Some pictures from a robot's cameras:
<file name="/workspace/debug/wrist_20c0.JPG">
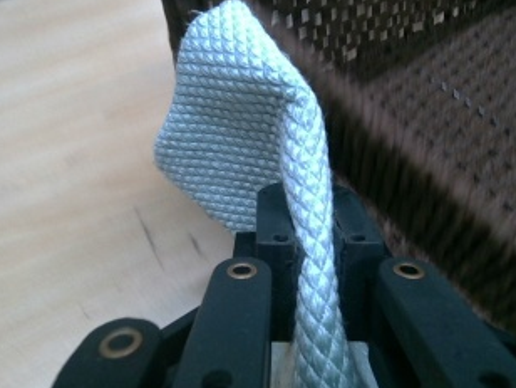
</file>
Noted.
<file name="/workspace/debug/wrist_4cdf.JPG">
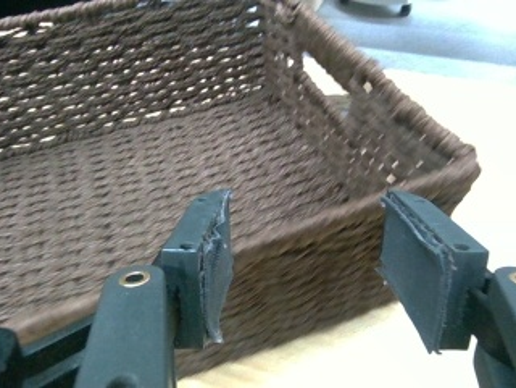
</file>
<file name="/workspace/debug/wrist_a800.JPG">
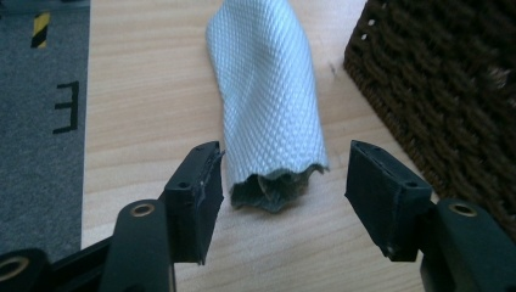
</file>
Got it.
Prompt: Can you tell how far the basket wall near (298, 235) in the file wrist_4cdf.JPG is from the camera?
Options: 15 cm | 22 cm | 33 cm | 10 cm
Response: 15 cm

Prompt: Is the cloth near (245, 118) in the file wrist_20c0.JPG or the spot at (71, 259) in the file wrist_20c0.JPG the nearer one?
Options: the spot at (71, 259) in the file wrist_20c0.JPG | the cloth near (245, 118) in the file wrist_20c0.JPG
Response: the cloth near (245, 118) in the file wrist_20c0.JPG

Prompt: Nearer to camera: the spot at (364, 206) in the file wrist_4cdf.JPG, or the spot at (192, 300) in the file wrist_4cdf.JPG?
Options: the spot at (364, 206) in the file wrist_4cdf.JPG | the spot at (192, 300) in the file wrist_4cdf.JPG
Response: the spot at (192, 300) in the file wrist_4cdf.JPG

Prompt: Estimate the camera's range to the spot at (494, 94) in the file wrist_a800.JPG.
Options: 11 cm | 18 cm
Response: 11 cm

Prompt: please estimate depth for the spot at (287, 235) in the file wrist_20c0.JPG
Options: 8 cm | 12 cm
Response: 8 cm

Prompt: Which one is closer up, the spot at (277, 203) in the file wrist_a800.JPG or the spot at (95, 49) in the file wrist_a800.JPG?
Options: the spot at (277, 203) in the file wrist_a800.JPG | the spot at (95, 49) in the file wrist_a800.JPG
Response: the spot at (277, 203) in the file wrist_a800.JPG

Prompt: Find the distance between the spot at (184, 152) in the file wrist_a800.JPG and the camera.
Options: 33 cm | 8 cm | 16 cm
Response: 16 cm

